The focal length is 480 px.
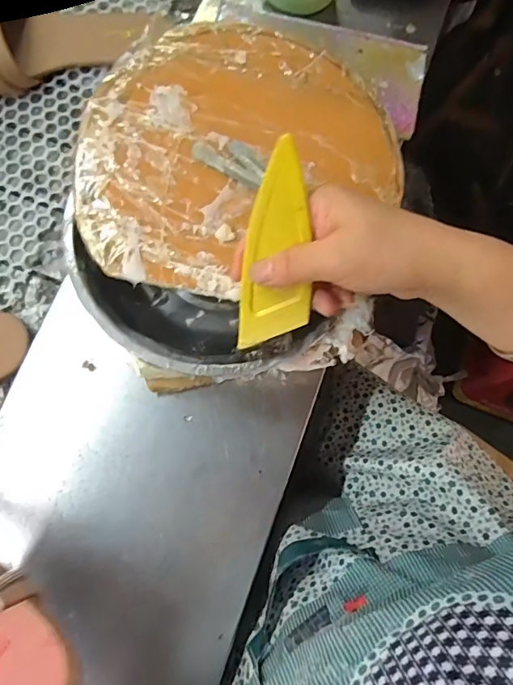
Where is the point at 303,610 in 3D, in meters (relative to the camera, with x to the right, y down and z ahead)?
(0.036, 0.206, 0.372)

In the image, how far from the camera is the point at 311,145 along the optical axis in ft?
1.245

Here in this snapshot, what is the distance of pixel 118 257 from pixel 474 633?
31.1 centimetres

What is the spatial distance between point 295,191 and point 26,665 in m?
0.300

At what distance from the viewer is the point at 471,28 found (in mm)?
1213

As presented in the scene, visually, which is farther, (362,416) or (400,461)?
(362,416)

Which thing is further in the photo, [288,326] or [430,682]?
[288,326]

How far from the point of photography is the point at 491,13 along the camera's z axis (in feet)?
3.770

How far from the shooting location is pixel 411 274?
27.2 centimetres

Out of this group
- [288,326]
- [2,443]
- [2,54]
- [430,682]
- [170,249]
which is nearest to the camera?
[430,682]

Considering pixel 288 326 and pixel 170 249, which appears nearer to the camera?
pixel 288 326

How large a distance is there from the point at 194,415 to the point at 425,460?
21.5 centimetres

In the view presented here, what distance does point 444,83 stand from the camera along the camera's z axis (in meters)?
1.324

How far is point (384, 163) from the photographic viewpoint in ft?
1.248

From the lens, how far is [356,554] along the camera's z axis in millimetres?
387

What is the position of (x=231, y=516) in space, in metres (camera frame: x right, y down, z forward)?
(-0.020, 0.141, 0.393)

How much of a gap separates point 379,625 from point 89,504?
0.231 m

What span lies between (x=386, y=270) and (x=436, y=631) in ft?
0.608

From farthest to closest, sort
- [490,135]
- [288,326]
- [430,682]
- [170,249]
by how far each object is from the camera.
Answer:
1. [490,135]
2. [170,249]
3. [288,326]
4. [430,682]

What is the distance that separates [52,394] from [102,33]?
1.281 feet

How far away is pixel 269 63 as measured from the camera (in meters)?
0.394

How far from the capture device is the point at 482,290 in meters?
0.279

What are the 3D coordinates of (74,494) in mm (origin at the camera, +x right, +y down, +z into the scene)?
(-144, 120, 384)
